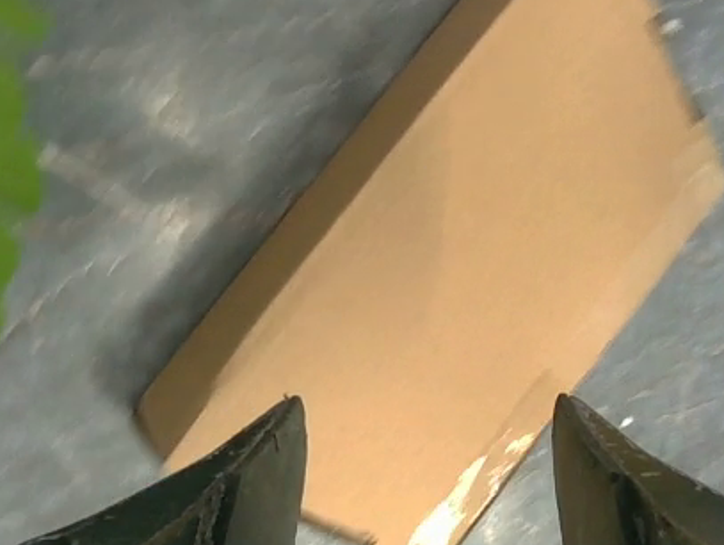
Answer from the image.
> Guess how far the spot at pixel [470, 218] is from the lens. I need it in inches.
~8.3 in
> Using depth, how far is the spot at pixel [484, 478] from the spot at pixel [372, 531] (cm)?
~5.1 cm
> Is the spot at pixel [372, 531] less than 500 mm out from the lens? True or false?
true
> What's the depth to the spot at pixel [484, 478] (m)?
~0.260 m
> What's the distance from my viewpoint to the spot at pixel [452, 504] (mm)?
~254 mm
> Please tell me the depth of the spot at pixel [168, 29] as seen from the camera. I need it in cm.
~18.2 cm
